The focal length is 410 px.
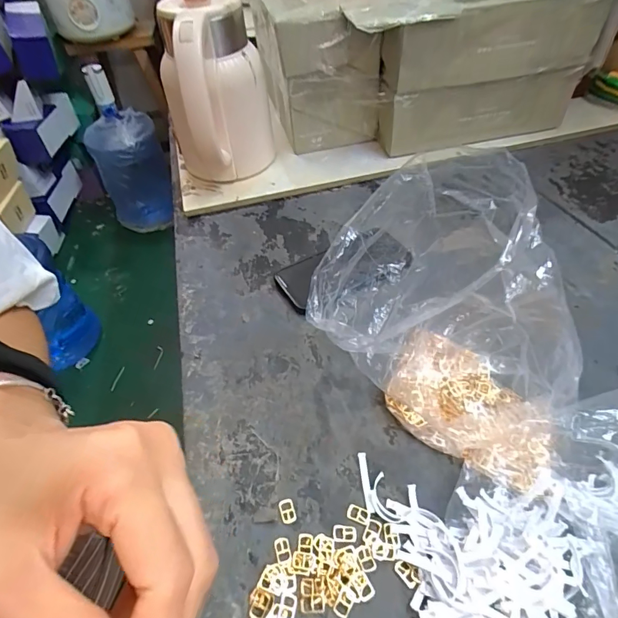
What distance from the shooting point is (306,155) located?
685mm

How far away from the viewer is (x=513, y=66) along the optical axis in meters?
0.583

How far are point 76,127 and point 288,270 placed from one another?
5.258ft

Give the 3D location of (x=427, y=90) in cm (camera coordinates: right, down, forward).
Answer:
(17.6, -32.6, 60.6)

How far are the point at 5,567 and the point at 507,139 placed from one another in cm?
76.5

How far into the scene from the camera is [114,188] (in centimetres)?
164.1

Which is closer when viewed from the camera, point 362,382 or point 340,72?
point 362,382

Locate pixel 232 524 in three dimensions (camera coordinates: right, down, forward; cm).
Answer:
(-6.3, 17.7, 33.5)

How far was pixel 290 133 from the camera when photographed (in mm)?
687

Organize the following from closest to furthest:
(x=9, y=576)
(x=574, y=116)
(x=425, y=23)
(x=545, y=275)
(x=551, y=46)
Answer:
(x=9, y=576) < (x=545, y=275) < (x=425, y=23) < (x=551, y=46) < (x=574, y=116)

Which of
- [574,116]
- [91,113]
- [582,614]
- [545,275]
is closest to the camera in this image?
[545,275]

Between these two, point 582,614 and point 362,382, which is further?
point 362,382

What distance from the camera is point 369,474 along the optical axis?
354 mm

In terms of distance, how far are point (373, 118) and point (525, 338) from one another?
502 millimetres

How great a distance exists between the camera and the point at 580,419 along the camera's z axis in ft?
0.949

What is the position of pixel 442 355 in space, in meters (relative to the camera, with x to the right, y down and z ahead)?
(0.132, 0.046, 0.402)

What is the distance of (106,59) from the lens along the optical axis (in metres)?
1.870

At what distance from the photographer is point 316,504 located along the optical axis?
0.342 m

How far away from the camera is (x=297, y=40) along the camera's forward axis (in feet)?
1.852

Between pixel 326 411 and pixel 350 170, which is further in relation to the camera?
pixel 350 170

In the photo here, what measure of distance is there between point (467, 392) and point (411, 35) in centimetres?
44.9

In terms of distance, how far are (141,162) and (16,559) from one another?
1679 mm

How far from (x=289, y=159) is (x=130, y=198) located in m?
1.212
